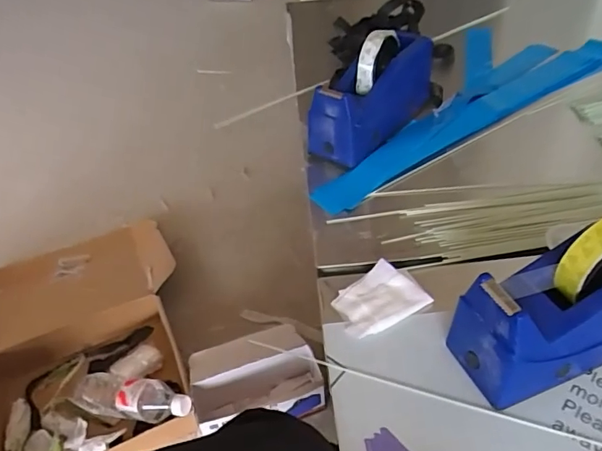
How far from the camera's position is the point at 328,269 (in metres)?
0.50

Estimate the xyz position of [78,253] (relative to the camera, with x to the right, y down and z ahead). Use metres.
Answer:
(-0.534, 0.068, 1.191)

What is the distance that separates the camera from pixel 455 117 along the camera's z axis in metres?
0.67

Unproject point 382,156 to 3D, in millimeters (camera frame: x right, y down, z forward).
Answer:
(102, -85, 614)

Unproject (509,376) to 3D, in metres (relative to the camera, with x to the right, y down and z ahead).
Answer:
(0.149, 0.108, 0.355)

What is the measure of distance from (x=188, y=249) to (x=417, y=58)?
722mm

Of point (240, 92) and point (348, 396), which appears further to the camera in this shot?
point (240, 92)

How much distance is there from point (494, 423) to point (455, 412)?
0.03m

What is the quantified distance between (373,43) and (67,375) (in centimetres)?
80.4

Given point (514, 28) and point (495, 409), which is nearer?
point (495, 409)

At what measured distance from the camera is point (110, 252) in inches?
46.13

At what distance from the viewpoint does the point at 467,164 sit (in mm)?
605

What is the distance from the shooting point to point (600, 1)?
1.05 m

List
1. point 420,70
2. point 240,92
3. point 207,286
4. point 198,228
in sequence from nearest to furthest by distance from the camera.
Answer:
point 420,70 < point 207,286 < point 198,228 < point 240,92

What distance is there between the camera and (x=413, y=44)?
0.64m

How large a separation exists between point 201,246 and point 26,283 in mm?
396

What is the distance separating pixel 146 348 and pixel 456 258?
640 mm

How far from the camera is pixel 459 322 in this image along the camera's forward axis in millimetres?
394

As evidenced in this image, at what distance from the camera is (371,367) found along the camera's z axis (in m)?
0.41

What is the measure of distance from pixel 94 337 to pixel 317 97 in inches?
27.34

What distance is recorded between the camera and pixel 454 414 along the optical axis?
38.1 centimetres

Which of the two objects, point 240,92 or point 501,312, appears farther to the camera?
point 240,92

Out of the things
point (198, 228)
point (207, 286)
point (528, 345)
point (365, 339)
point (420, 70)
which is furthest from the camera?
point (198, 228)
